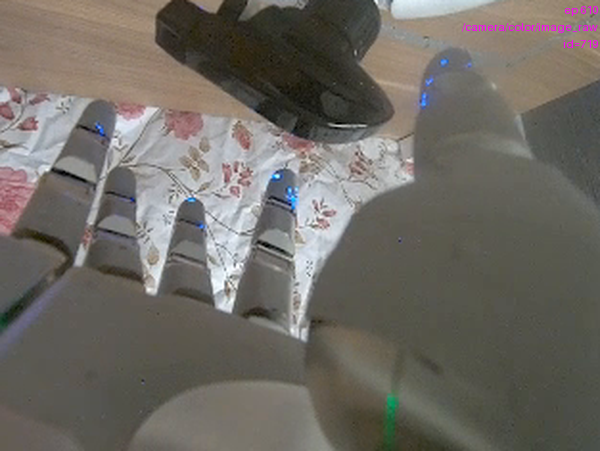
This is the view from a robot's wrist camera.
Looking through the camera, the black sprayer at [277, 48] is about 159 millimetres away.
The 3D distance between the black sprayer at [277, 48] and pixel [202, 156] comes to 499 millimetres.
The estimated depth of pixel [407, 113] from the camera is 790 millimetres.
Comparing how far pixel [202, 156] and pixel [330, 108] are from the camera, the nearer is pixel [330, 108].
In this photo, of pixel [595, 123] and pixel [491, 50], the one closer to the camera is pixel [491, 50].
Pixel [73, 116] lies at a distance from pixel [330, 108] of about 511 millimetres.
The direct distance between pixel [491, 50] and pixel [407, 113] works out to 188 millimetres.
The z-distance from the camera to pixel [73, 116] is 545 millimetres.
